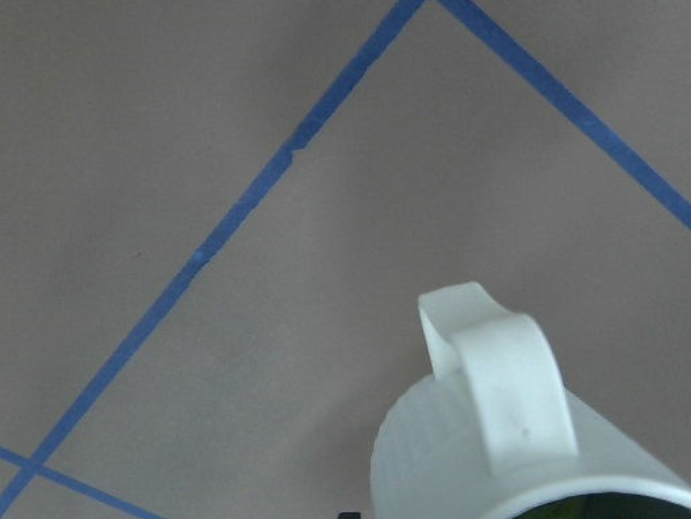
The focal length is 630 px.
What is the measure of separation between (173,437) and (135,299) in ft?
0.359

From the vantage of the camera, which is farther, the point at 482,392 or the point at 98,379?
the point at 98,379

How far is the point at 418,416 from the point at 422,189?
18.5cm

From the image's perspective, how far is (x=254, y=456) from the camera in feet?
1.392

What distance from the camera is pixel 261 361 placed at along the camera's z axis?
38.3cm

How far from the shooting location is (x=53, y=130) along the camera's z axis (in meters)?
0.305

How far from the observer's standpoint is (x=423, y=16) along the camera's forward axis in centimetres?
28.5

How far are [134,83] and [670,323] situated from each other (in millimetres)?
331

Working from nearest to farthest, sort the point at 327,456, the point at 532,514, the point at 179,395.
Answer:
the point at 532,514 < the point at 179,395 < the point at 327,456

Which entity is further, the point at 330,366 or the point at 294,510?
the point at 294,510

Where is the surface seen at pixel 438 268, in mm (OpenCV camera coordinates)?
(53, 5, 354)

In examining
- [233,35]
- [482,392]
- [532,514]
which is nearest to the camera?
[482,392]

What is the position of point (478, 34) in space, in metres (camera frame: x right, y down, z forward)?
(0.061, -0.104, 0.290)

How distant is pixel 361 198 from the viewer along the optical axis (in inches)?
13.00

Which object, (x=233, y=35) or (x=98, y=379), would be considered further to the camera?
(x=98, y=379)

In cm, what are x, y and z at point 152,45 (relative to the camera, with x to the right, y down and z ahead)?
(-8.8, -9.8, 28.7)

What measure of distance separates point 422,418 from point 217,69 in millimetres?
202

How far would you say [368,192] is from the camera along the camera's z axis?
0.328m

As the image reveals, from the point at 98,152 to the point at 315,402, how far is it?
0.199m

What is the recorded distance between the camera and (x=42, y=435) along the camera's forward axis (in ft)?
1.336

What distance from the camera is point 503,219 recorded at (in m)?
0.339

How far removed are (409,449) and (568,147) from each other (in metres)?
0.216

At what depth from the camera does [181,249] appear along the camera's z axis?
341mm
